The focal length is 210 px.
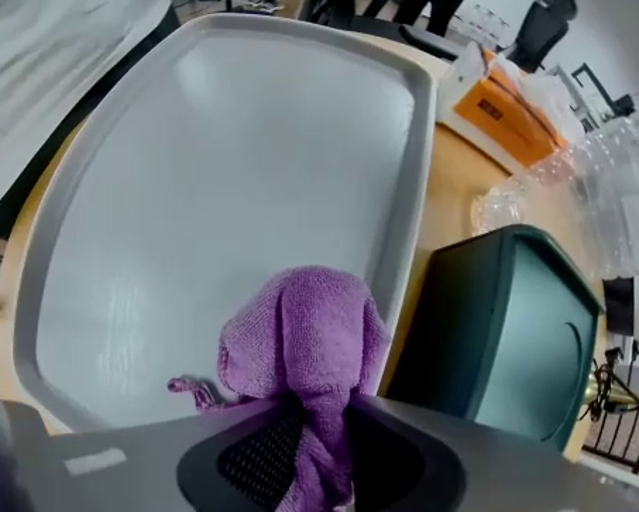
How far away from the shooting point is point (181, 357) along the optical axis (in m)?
0.118

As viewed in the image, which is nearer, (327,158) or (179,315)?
(179,315)

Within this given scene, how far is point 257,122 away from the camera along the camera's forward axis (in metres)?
0.156

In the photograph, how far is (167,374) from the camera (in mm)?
114

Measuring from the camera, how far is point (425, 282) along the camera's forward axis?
149 mm

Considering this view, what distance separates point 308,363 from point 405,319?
89 mm

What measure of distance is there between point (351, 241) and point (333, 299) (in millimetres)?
62

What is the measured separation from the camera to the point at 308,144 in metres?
0.158

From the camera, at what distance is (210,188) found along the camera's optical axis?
5.63 inches

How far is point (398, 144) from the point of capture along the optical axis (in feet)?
0.552

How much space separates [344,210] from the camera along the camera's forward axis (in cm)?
15.1

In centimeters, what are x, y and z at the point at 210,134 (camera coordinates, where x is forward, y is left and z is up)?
(15.0, 8.4, 9.7)

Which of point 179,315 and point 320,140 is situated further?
point 320,140

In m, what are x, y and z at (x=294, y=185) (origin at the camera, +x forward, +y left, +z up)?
(0.151, 0.018, 0.050)

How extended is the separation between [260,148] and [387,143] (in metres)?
0.101

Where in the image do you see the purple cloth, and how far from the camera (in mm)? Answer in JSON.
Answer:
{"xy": [301, 339], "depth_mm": 88}

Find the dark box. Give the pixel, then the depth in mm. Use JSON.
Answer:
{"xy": [500, 330], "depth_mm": 76}

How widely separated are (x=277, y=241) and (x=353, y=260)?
0.172 feet

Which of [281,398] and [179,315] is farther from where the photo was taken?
[179,315]
